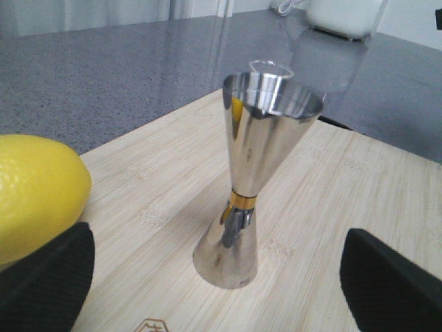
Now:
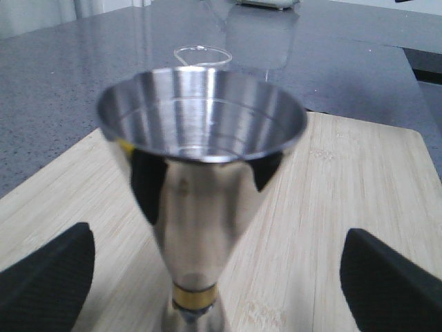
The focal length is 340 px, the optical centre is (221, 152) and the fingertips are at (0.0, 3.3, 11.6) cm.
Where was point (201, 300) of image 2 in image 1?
[245, 204]
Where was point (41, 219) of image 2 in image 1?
[139, 158]
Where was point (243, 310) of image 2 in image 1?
[265, 241]
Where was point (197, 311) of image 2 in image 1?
[241, 211]
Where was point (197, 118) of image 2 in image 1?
[265, 103]
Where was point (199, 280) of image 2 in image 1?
[247, 188]
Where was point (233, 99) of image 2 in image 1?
[287, 95]
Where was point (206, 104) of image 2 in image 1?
[272, 95]
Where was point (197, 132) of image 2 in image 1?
[264, 110]
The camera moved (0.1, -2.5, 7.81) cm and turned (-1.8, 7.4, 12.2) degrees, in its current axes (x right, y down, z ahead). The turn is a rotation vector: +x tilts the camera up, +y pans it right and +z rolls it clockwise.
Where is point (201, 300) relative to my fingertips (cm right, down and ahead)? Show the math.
Same point in image 1: (245, 204)
Lens distortion: small
Corrected for the turn = (245, 204) rotated by (1.8, -7.4, -12.2) degrees = (211, 192)
Shift in y = 192 - 300 = -108 px
Pixels from centre = 192 - 152 = 40 px
Depth = (focal length * move down - pixels from centre * move ahead) / shift = (340 * (-2.5) - 40 * 7.81) / (-108) = (-850 - 312.4) / (-108) = -1162.4 / (-108) = 10.8 cm
Right of the camera = (x - centre x) * depth / focal length = (201 - 221) * 10.8 / 340 = -0.6 cm
Down from the camera = (y - centre y) * depth / focal length = (300 - 152) * 10.8 / 340 = 4.7 cm
Offset = (right, down, depth) - fingertips = (-0.6, 4.7, 10.8) - (0.0, 3.3, 11.6) = (-0.6, 1.4, -0.8) cm
If I closed now, would that point be between the fingertips? yes
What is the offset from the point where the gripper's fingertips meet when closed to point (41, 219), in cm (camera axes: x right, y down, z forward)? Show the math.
Same point in image 1: (139, 158)
Lens distortion: small
Corrected for the turn = (139, 158) rotated by (1.8, -7.4, -12.2) degrees = (93, 170)
Shift in x = 93 - 41 = 52 px
Pixels from centre = 93 - 221 = -128 px
Depth = (focal length * move right - pixels from centre * move ahead) / shift = (340 * 0.1 - (-128) * 7.81) / 52 = (34 - (-999.68)) / 52 = 1033.68 / 52 = 19.9 cm
Right of the camera = (x - centre x) * depth / focal length = (41 - 221) * 19.9 / 340 = -10.5 cm
Down from the camera = (y - centre y) * depth / focal length = (219 - 152) * 19.9 / 340 = 3.9 cm
Offset = (right, down, depth) - fingertips = (-10.5, 3.9, 19.9) - (0.0, 3.3, 11.6) = (-10.5, 0.6, 8.3) cm
If I closed now, would that point be between the fingertips? no
